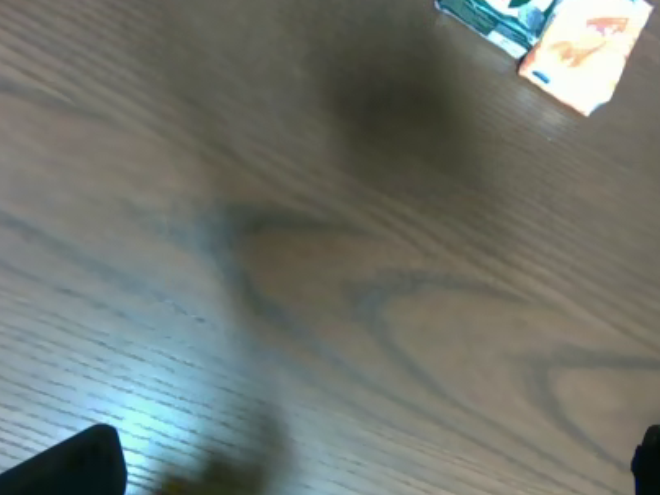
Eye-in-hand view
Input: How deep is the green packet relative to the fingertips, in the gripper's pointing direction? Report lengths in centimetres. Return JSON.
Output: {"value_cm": 25.4}
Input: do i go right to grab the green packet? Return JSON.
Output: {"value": true}
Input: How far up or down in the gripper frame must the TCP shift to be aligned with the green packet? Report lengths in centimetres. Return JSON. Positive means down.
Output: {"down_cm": -7.6}
